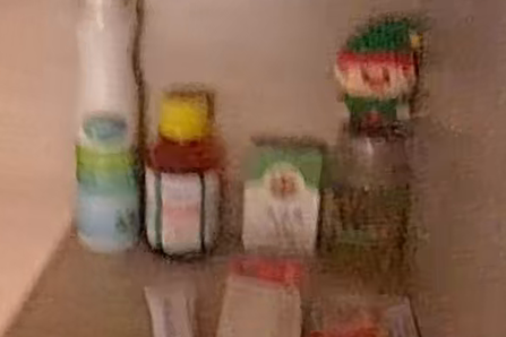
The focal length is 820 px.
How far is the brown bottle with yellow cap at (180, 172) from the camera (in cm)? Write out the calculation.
Edge pixels: (184, 89), (184, 256)
Physical size ≈ 10.5 cm
Size in pixels = 256 − 89 = 167 px
Depth = focal length × physical size ÷ size in pixels = 820 × 10.5 ÷ 167 = 51.6 cm
